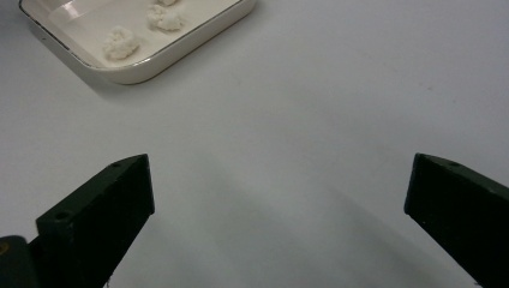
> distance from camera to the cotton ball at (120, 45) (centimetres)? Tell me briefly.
Looking through the camera, the cotton ball at (120, 45) is about 17.2 centimetres away.
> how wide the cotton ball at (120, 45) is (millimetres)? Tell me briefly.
The cotton ball at (120, 45) is approximately 20 millimetres in width.
